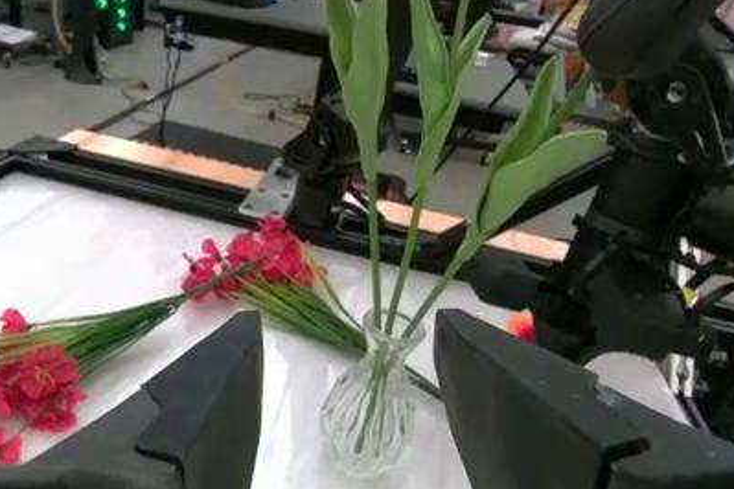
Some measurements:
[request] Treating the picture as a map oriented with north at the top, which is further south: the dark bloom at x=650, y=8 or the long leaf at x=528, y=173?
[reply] the long leaf
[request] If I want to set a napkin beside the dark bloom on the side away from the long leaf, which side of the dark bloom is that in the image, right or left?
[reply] right
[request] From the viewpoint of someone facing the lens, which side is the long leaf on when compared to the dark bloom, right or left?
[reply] right
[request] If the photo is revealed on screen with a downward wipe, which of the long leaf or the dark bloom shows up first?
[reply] the dark bloom
